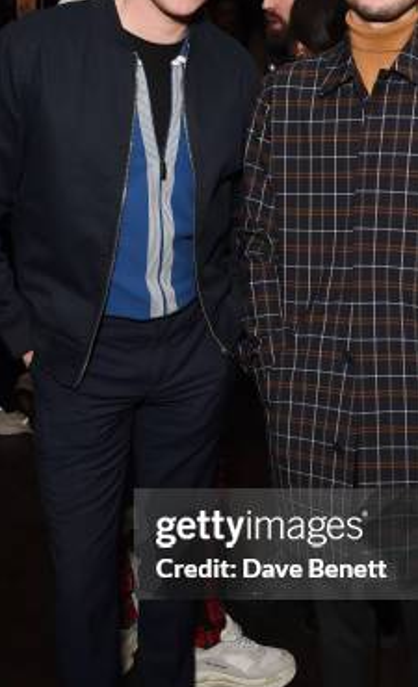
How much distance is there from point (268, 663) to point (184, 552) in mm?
483

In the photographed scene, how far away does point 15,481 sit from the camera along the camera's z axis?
4.25 metres

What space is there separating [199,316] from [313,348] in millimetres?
248

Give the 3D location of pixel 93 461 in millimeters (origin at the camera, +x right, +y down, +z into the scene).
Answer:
(-220, 226, 2091)

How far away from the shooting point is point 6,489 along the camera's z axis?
4174 mm

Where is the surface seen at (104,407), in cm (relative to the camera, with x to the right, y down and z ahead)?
(-20, 12, 208)

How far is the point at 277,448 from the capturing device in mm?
2184

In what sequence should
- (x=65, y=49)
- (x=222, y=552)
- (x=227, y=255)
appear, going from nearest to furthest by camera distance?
(x=65, y=49) → (x=227, y=255) → (x=222, y=552)

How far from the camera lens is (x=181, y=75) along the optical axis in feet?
6.75

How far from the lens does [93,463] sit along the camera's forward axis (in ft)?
6.85

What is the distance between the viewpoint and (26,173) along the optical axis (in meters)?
2.01

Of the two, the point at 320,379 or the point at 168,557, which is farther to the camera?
the point at 168,557

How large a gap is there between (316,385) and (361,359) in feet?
0.36

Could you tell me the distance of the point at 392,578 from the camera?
86.9 inches

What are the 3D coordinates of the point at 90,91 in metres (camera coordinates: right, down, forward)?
(-0.21, -0.45, 1.95)

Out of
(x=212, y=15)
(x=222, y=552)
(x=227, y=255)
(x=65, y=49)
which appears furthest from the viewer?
(x=212, y=15)

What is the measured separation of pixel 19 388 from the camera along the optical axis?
4.89 meters

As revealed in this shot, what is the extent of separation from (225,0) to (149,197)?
4.21m

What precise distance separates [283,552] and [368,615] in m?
0.76

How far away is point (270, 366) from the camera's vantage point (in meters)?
2.14

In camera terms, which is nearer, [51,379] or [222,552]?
[51,379]

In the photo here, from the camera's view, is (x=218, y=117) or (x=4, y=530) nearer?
(x=218, y=117)

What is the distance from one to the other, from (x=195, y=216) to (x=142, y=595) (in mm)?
873
